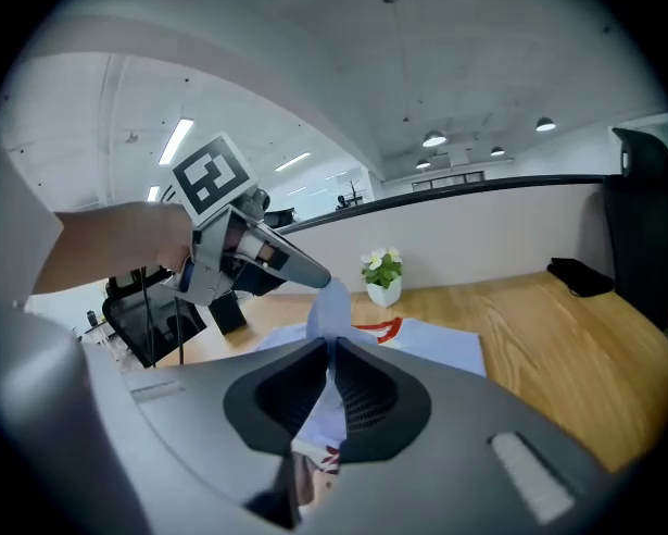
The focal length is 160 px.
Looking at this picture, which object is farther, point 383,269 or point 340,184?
point 340,184

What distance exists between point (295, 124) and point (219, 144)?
4.578 m

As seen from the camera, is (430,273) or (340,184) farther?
(340,184)

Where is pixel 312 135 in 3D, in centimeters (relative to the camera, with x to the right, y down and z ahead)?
(-59.6, -358.8, 369.7)

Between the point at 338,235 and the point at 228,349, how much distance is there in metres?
0.450

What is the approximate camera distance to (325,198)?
15.981 ft

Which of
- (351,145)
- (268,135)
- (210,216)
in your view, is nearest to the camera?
(210,216)

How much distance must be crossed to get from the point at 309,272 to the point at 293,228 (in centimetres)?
41.6

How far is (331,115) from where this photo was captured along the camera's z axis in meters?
1.598

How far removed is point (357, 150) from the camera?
8.790 ft

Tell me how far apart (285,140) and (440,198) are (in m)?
4.983

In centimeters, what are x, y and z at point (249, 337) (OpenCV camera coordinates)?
(-23.9, 20.0, 41.9)

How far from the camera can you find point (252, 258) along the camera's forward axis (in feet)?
0.474

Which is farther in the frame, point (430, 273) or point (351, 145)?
point (351, 145)

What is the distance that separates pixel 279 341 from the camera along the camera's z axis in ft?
1.199

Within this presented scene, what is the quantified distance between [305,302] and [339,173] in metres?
4.857

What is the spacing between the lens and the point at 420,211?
1.222 feet

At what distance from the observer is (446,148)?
4004 mm

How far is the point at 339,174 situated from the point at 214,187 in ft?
16.796

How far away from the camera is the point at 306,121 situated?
4.722 feet

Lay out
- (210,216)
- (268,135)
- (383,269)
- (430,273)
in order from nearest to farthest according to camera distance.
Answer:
(210,216), (383,269), (430,273), (268,135)

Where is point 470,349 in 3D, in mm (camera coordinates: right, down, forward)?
(217, 133, 204)

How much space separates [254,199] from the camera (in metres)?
0.161
